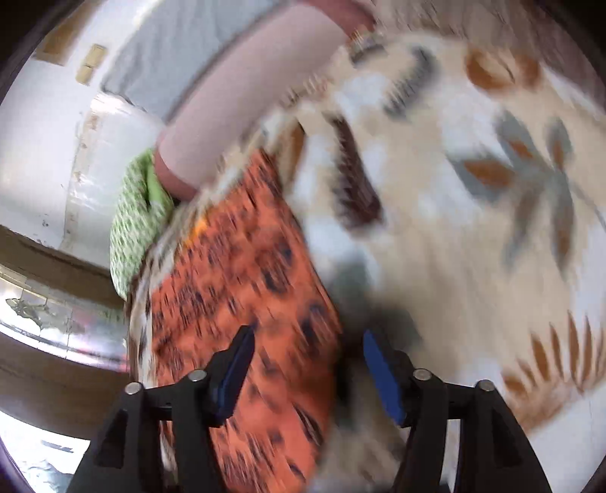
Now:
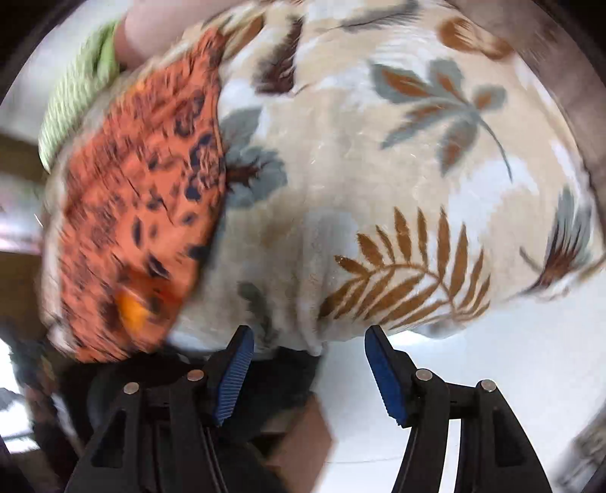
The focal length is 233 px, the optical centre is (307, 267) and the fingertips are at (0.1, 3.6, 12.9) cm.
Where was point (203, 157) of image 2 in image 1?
[320, 330]
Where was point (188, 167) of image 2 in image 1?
[301, 337]
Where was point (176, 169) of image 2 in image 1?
[285, 334]
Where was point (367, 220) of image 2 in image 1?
[512, 357]
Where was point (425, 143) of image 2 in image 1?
[538, 244]
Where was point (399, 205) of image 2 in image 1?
[534, 330]
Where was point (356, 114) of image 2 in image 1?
[467, 237]
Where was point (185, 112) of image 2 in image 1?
[269, 261]
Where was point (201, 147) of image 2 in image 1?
[313, 317]
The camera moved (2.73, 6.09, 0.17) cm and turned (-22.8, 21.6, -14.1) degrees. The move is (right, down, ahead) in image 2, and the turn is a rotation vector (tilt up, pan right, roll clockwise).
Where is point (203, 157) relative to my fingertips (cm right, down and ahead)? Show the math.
Same point in image 1: (320, 330)
Lens distortion: too large to triangulate
Depth by eye: about 16.7 cm
Right of the camera: about -8.7 cm
Down from the camera: about -9.2 cm
From the fingertips = (right, down, depth) - fingertips = (-8.7, -9.2, 16.7) - (0.1, 3.6, 12.9) = (-8.8, -12.8, 3.8) cm
Between the fingers? no
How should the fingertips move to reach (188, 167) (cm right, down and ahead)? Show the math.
Same point in image 1: (301, 337)
Lens distortion: too large to triangulate
Depth by eye: about 16.6 cm
Right of the camera: about -10.1 cm
Down from the camera: about -8.5 cm
From the fingertips = (right, down, depth) - fingertips = (-10.1, -8.5, 16.6) - (0.1, 3.6, 12.9) = (-10.2, -12.1, 3.7) cm
Between the fingers? no
